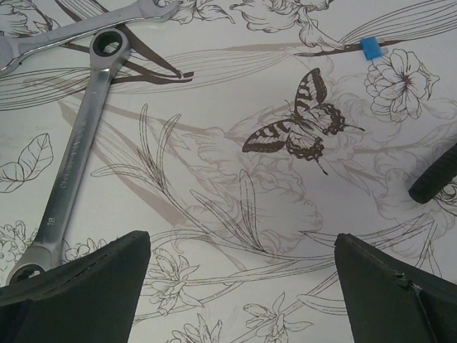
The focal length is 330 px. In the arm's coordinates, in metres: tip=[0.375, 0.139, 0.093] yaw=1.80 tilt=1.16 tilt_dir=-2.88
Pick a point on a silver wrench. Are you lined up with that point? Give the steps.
Silver wrench: pixel (13, 50)
Going straight down, the gripper lands at: (247, 259)
Gap right in the picture: about -0.207 m
Gap up in the picture: about 0.183 m
Picture right, in the arm's axes = (cos(yaw), sin(yaw)) = (cos(1.80), sin(1.80)) = (-0.227, 0.974)
Picture up, in the arm's axes = (-sin(yaw), cos(yaw)) = (-0.974, -0.227)
Move = gap right * picture right + gap up * picture up = -0.207 * (-0.227, 0.974) + 0.183 * (-0.974, -0.227) = (-0.131, -0.243) m
New position = tip + move = (0.375, 0.139) + (-0.131, -0.243) = (0.244, -0.104) m
Distance to move = sqrt((-0.131)^2 + (-0.243)^2) = 0.276 m
Lined up (within 0.02 m)? 0.276 >= 0.02, so no
